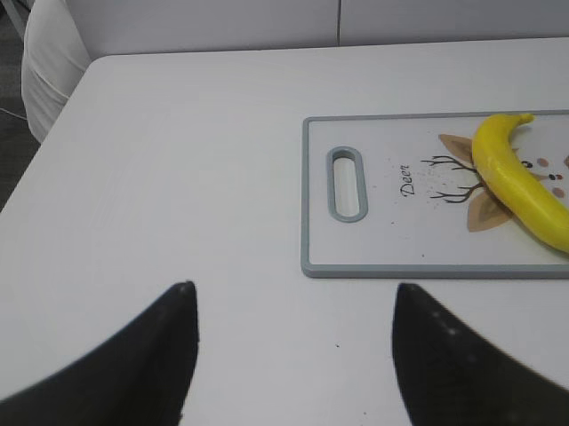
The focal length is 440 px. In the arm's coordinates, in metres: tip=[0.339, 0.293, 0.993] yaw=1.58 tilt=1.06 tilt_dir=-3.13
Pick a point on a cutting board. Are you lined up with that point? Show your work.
Cutting board: at (390, 256)
Spot straight below the gripper: below the image
Offset right in the image ~ 0.091 m
Offset up in the image ~ 0.167 m
Image right, in the arm's axes = (cos(yaw), sin(yaw)) = (cos(1.58), sin(1.58)) = (-0.009, 1.000)
Image up, in the arm's axes = (-sin(yaw), cos(yaw)) = (-1.000, -0.009)
Move = offset right * image right + offset up * image up = 0.091 * (-0.009, 1.000) + 0.167 * (-1.000, -0.009) = (-0.168, 0.089) m
Goal = tip + move = (0.339, 0.293) + (-0.168, 0.089) = (0.171, 0.382) m
Length of the move = sqrt((-0.168)**2 + 0.089**2) = 0.190 m
Lined up (within 0.02 m)? 0.190 >= 0.02, so no
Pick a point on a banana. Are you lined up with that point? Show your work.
Banana: at (510, 177)
Spot straight below the gripper: below the image
Offset right in the image ~ 0.207 m
Offset up in the image ~ 0.235 m
Image right, in the arm's axes = (cos(yaw), sin(yaw)) = (cos(1.58), sin(1.58)) = (-0.009, 1.000)
Image up, in the arm's axes = (-sin(yaw), cos(yaw)) = (-1.000, -0.009)
Move = offset right * image right + offset up * image up = 0.207 * (-0.009, 1.000) + 0.235 * (-1.000, -0.009) = (-0.237, 0.205) m
Goal = tip + move = (0.339, 0.293) + (-0.237, 0.205) = (0.102, 0.498) m
Length of the move = sqrt((-0.237)**2 + 0.205**2) = 0.313 m
Lined up (within 0.02 m)? 0.313 >= 0.02, so no
